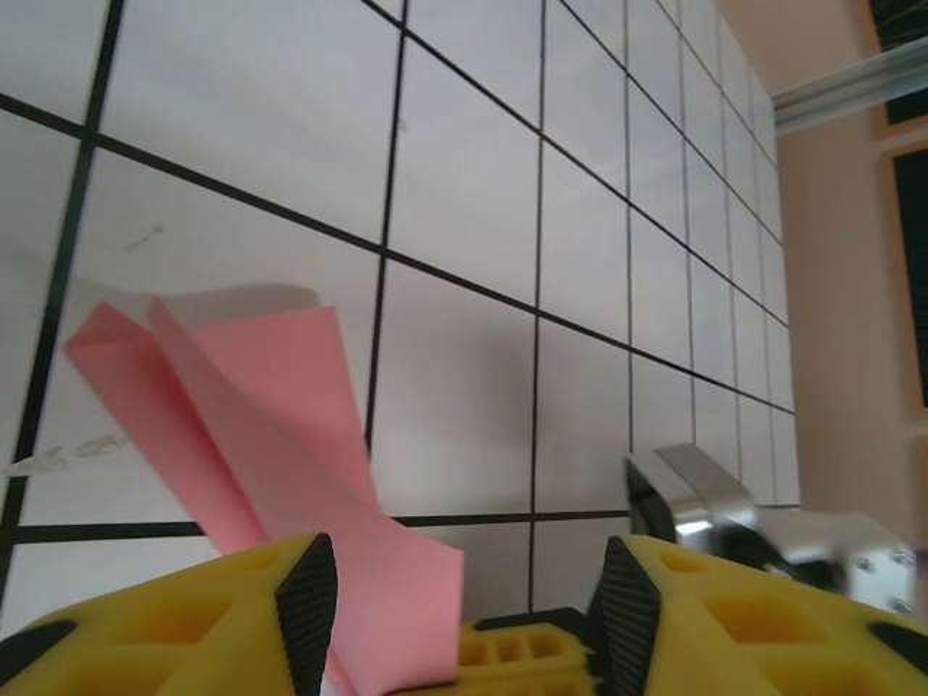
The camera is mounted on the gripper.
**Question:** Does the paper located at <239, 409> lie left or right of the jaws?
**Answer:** Left, that's it.

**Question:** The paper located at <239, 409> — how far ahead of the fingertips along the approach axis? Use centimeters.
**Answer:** That'd be 7.1 cm.

